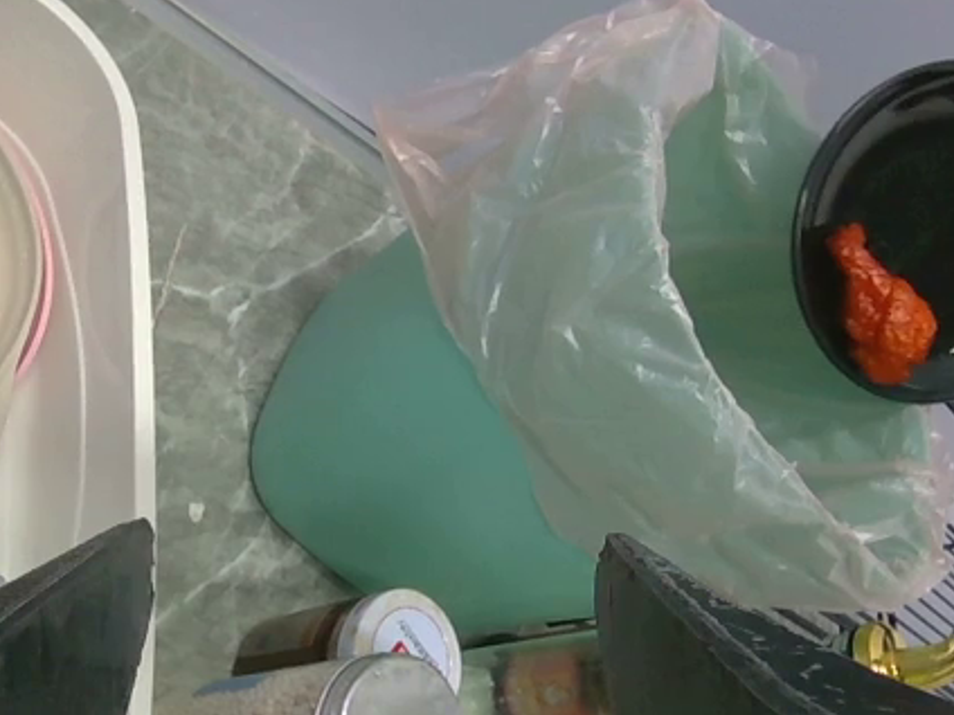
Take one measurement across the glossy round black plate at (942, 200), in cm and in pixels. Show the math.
True size ≈ 14.7 cm
Opposite edges: (942, 64), (942, 399)
Size in the image = 399 - 64 = 335 px
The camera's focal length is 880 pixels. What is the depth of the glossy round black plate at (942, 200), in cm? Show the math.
Depth = focal length · true size / size in the image = 880 · 14.7 / 335 = 38.6 cm
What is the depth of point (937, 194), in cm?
40.1
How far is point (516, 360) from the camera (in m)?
0.31
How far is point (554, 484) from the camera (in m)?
0.33
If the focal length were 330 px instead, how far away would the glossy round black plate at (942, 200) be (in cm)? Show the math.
Depth = focal length · true size / size in the image = 330 · 14.7 / 335 = 14.5 cm
